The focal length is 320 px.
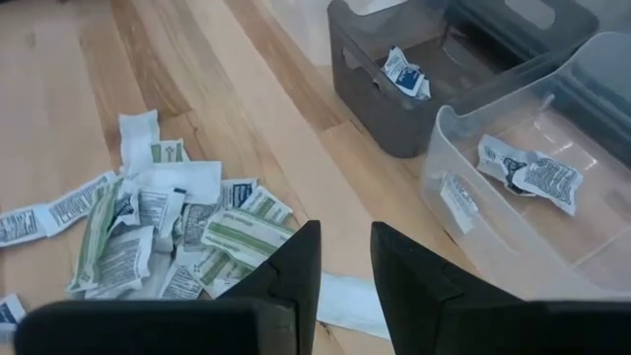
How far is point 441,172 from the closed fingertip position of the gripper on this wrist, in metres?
0.142

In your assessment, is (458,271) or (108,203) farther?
(108,203)

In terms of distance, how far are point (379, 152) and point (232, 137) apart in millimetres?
134

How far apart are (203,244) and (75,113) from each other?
0.203 meters

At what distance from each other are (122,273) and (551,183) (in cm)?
32.8

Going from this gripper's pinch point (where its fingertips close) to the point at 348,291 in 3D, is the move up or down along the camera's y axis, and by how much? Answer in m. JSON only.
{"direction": "down", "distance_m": 0.060}

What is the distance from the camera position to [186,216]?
0.241 meters

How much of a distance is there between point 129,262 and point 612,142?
1.331 ft

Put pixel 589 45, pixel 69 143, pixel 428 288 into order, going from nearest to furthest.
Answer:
pixel 428 288, pixel 589 45, pixel 69 143

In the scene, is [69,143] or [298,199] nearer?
[298,199]

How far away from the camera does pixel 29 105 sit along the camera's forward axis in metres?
0.313

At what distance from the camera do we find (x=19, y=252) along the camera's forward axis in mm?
237

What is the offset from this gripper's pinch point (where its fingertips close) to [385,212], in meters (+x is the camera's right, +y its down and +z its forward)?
(0.045, 0.009, 0.147)

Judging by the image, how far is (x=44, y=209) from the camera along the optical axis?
0.251 meters

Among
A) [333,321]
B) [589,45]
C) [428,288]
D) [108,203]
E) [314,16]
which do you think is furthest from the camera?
[314,16]

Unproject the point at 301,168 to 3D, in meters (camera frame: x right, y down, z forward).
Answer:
(-0.013, -0.009, 0.278)

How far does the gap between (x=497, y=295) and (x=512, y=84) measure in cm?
23.3

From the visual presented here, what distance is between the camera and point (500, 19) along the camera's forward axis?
32.8cm

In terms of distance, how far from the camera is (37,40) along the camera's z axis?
14.27 inches

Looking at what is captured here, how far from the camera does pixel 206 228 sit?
237mm

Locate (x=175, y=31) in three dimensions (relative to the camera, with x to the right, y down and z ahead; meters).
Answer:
(-0.165, -0.173, 0.374)

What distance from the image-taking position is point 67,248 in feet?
0.785

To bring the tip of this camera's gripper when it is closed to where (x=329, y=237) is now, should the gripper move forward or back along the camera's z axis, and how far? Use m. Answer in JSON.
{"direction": "forward", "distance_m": 0.137}

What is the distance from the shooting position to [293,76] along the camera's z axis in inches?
13.22

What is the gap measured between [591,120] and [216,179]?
1.091ft

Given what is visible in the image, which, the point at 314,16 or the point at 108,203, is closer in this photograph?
the point at 108,203

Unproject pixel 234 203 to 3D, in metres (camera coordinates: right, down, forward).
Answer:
(-0.065, 0.020, 0.256)
